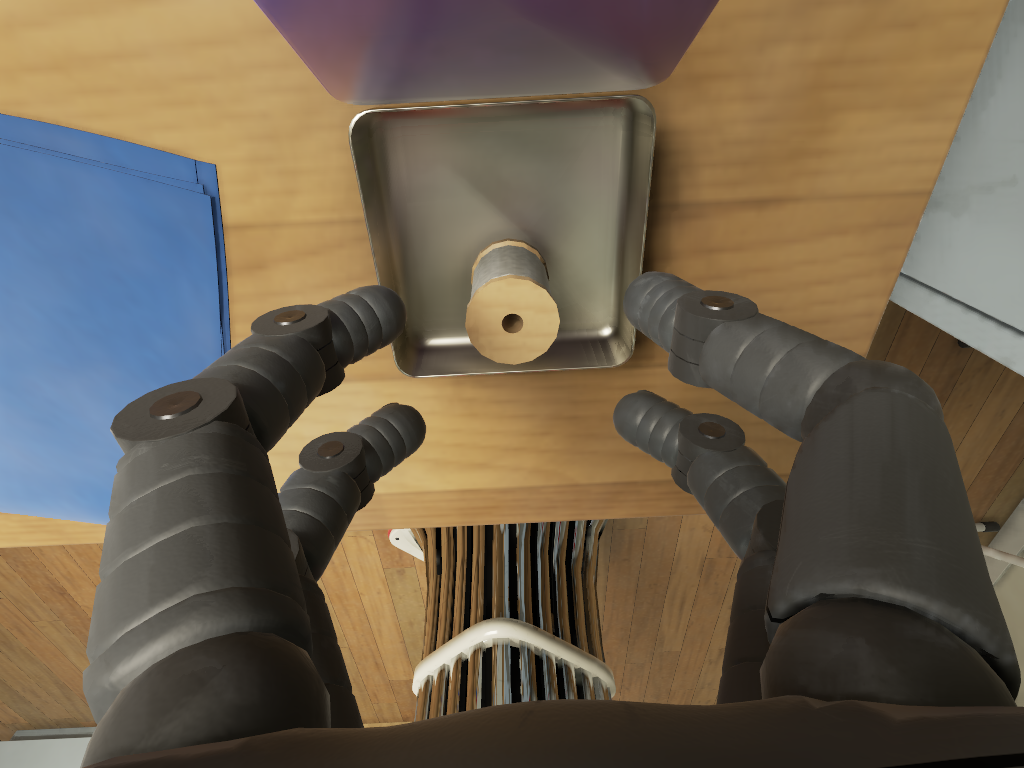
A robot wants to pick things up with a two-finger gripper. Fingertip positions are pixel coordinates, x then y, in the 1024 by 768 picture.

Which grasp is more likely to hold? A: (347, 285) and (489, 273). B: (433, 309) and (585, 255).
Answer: B

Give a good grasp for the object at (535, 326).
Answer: [[440, 291], [581, 281]]

